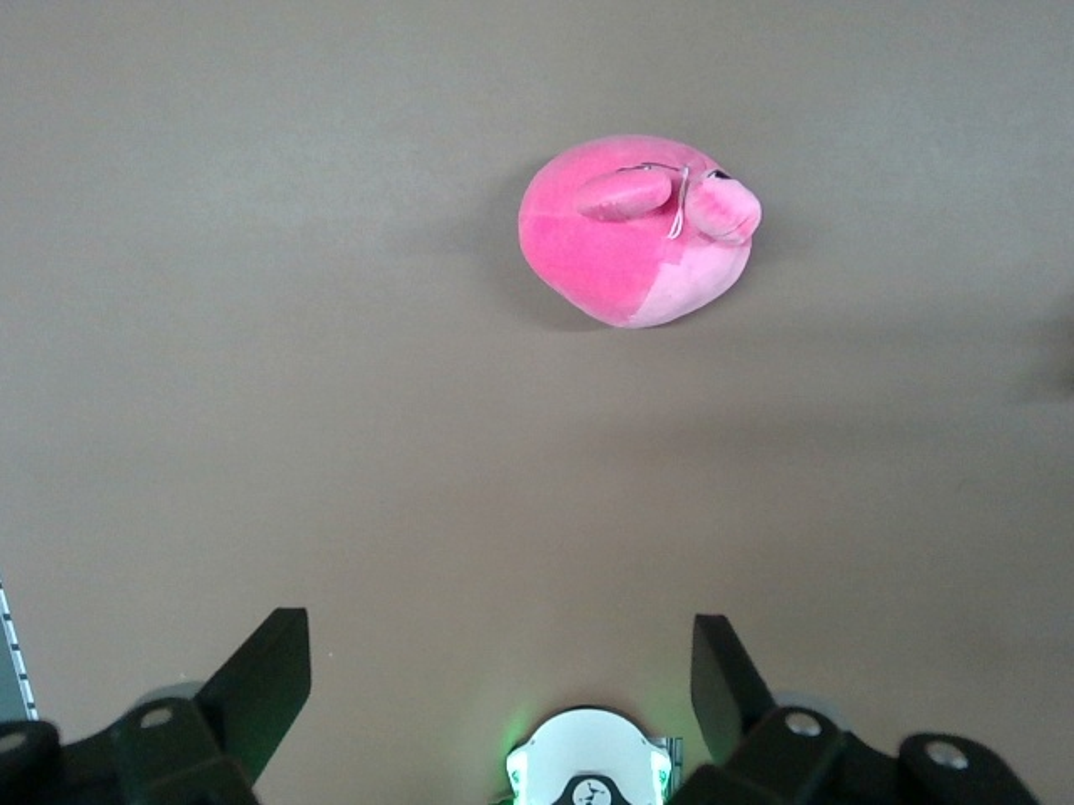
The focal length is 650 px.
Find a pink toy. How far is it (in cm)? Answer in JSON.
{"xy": [635, 225], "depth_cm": 52.7}
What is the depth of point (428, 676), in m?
0.712
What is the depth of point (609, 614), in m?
0.687
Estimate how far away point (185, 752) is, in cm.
9.8
